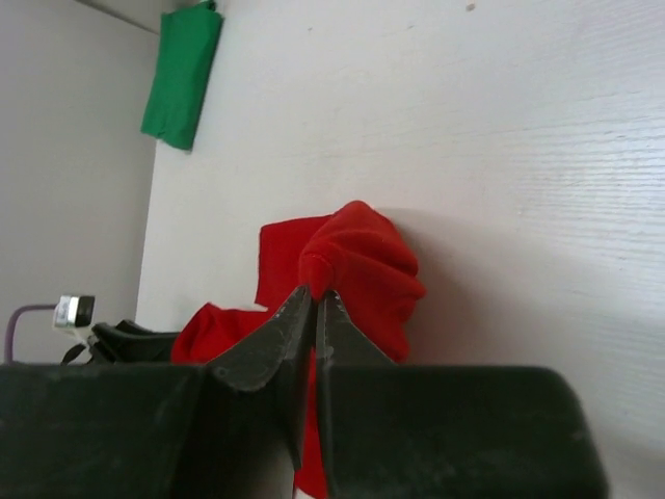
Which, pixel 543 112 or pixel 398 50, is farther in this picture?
pixel 398 50

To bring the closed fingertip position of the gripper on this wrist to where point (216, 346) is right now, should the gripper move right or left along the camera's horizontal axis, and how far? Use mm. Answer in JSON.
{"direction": "left", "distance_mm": 123}

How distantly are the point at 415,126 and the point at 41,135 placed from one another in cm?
73.4

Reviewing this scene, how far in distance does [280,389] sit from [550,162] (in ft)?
0.771

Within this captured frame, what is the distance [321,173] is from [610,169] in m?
0.254

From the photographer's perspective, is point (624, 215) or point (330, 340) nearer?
point (330, 340)

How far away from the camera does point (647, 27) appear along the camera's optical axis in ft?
0.696

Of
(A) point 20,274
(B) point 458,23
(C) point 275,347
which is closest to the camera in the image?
(C) point 275,347

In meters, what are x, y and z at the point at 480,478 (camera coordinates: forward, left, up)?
(0.030, -0.011, -0.017)

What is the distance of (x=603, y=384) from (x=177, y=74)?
747mm

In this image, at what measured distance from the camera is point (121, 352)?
50.5 centimetres

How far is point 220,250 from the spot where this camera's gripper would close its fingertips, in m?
0.445

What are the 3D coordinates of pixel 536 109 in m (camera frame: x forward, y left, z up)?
(0.252, -0.127, 0.091)

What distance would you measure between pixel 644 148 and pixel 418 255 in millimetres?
151

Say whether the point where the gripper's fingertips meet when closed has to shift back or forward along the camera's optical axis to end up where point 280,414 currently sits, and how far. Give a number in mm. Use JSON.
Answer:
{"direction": "back", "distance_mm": 78}

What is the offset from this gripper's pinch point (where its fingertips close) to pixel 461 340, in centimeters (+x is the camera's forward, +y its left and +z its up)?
(12.6, -9.4, -4.1)

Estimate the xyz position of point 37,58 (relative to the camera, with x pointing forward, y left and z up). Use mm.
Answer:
(725, 532, 355)

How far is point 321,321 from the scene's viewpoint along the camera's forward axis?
114 millimetres

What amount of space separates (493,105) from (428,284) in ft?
0.431

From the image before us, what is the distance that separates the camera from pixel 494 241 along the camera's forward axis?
265 mm

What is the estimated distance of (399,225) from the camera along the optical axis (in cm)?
32.6

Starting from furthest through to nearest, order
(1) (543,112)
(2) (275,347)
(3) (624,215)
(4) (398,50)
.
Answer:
(4) (398,50), (1) (543,112), (3) (624,215), (2) (275,347)

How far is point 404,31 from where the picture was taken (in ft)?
1.124

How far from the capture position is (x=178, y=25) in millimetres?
723

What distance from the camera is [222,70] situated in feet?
2.051

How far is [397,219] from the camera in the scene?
328 mm

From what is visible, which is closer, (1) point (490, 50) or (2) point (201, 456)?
(2) point (201, 456)
